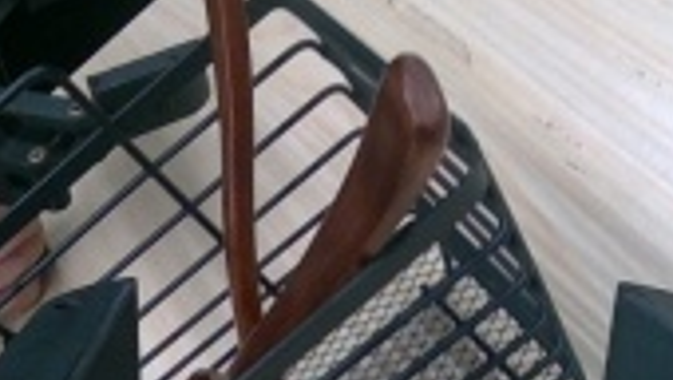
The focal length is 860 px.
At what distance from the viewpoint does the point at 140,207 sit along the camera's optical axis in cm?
36.7

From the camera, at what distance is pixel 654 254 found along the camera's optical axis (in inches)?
10.34

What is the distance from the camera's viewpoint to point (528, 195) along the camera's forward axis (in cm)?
29.3

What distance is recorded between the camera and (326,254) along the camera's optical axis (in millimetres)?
147

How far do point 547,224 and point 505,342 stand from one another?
44mm

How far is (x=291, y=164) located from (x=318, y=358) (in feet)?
0.292

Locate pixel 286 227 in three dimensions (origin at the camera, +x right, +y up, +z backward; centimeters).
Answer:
(-1.9, -1.5, -32.9)

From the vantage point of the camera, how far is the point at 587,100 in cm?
30.4

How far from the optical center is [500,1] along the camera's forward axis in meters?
0.346

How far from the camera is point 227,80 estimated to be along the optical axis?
18.0 centimetres

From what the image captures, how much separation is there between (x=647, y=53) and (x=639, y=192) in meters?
0.055

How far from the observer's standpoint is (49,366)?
3.03 inches

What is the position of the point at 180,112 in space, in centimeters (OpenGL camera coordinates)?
(-5.4, 2.6, -29.5)

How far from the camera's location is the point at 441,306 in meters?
0.275

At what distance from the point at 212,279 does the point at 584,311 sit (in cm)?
13.9

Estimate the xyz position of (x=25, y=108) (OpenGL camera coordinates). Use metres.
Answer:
(-0.098, 0.025, -0.269)
